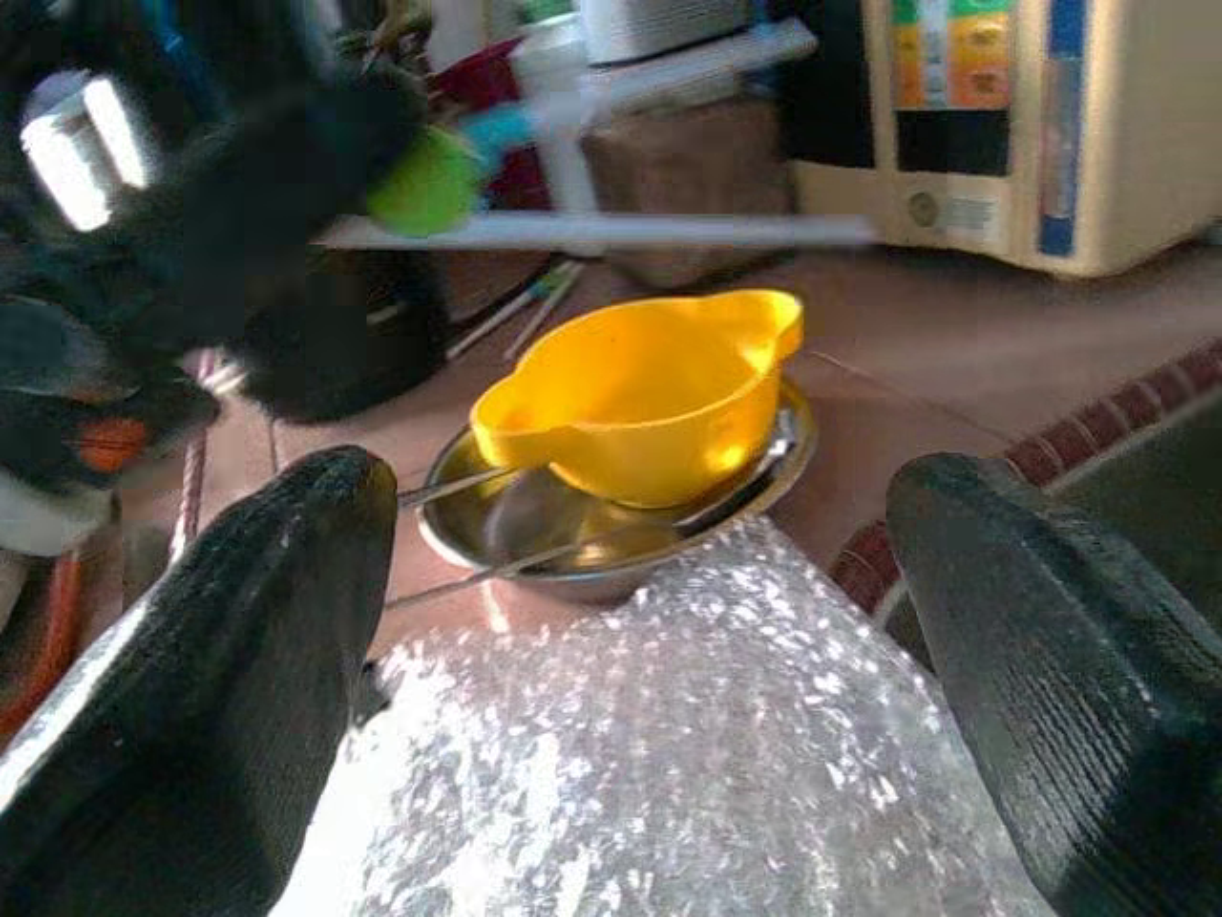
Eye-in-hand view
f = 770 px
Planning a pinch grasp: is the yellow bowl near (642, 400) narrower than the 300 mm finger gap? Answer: Yep.
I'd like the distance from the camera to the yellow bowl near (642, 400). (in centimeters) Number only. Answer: 35.1
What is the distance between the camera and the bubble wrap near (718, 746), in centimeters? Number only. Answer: 18.0
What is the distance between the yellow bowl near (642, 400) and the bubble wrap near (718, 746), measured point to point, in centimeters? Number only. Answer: 19.4
